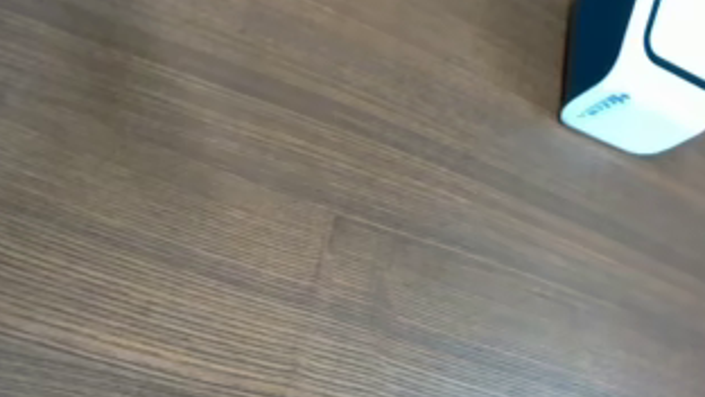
Please tell me the depth of point [181, 183] as seen from the camera. Give it in inches.
13.3 inches
Please tell me the depth of point [446, 353] as seen from the camera. Give it in inches.
15.4 inches
Please tell me the depth of point [236, 362] as seen from the camera. Give it in inches.
13.2 inches
Please tell me the depth of point [604, 235] as seen from the camera. Give it in inches.
18.4 inches
Please tell me the depth of point [516, 246] as seen from the camera. Give it in inches.
16.9 inches
Please tell me the depth of point [532, 107] as seen from the camera. Give it in inches.
18.0 inches
From point [236, 362], how far is point [446, 353], in inches?
4.6 inches
